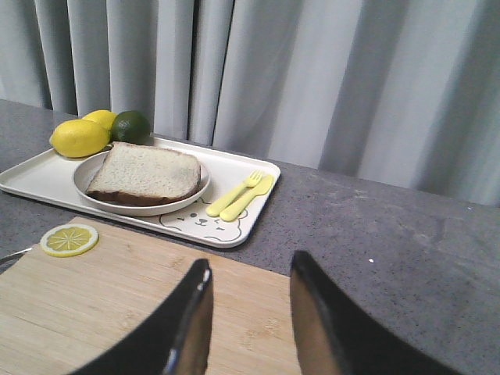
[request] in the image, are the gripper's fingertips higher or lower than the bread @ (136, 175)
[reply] lower
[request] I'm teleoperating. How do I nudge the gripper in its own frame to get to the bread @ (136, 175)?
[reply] left: 16.0 cm; down: 11.2 cm; forward: 40.1 cm
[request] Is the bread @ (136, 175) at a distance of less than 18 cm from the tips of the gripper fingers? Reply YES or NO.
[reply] NO
